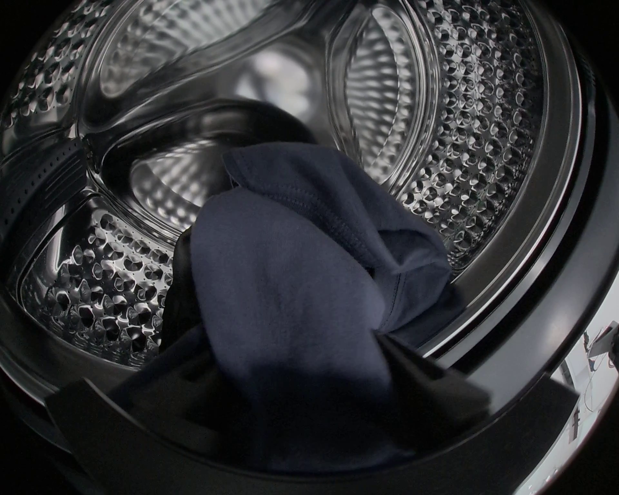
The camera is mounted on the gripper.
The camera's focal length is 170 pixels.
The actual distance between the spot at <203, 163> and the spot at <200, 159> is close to 6 mm.
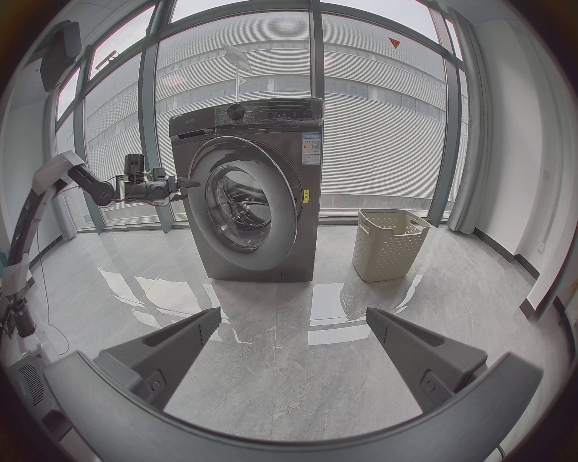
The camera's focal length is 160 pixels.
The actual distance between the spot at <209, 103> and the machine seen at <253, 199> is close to 1112 mm.
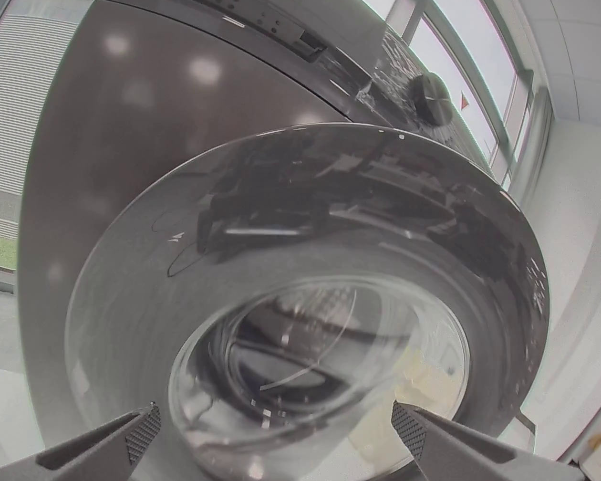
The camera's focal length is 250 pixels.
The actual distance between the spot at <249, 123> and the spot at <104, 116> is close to 101 mm.
